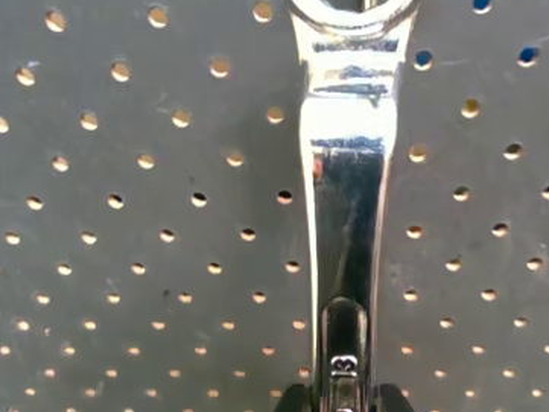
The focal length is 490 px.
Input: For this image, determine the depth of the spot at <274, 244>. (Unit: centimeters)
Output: Approximately 16 cm.
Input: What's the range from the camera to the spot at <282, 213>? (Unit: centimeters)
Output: Somewhere near 15 cm.
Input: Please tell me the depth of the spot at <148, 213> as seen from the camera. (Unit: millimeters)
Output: Roughly 157 mm from the viewpoint.
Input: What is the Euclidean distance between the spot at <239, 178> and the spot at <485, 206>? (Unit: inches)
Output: About 3 in.
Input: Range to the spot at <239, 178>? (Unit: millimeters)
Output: About 147 mm from the camera.
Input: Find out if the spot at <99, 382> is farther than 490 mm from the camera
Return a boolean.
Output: False
